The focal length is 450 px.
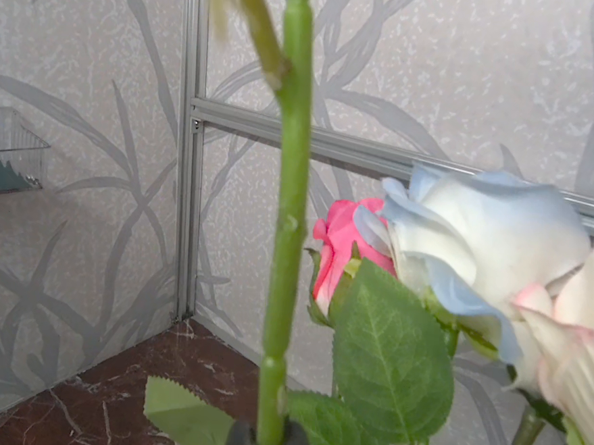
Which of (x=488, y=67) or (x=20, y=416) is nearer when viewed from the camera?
(x=488, y=67)

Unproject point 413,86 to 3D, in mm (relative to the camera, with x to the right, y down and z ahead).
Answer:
(145, -163, 580)

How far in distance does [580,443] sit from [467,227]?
0.211ft

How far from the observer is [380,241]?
191 millimetres

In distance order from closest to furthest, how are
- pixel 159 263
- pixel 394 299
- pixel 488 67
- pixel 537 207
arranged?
pixel 537 207
pixel 394 299
pixel 488 67
pixel 159 263

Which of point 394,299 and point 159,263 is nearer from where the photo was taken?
point 394,299

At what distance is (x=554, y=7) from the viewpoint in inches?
18.65

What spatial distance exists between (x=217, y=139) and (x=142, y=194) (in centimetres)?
16.3

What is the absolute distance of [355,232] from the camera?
21.1cm

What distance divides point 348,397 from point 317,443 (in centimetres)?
2.1

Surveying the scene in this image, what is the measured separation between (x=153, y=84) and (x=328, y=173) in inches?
13.14

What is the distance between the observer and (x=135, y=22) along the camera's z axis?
68.4 cm

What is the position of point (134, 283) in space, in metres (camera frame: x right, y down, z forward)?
(-0.307, 0.106, 0.847)

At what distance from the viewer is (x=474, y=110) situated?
0.54m

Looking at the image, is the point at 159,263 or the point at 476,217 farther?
the point at 159,263

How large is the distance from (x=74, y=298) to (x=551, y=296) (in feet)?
2.49

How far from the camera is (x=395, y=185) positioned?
7.18 inches

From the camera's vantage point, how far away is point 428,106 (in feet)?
1.89

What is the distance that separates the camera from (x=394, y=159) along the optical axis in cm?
57.8

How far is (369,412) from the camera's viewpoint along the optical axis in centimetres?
17.4

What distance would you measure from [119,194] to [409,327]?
2.262ft

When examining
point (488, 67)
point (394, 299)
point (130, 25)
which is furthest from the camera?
point (130, 25)

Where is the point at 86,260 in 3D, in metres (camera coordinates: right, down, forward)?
(-0.358, 0.060, 0.754)
